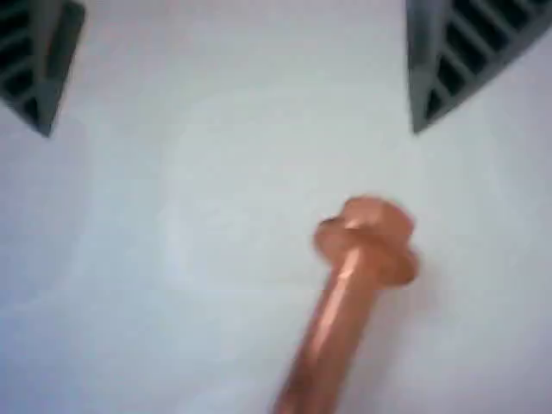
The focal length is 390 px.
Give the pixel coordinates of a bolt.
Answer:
(362, 250)

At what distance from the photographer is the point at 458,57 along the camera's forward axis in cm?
7.1

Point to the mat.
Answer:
[155,276]
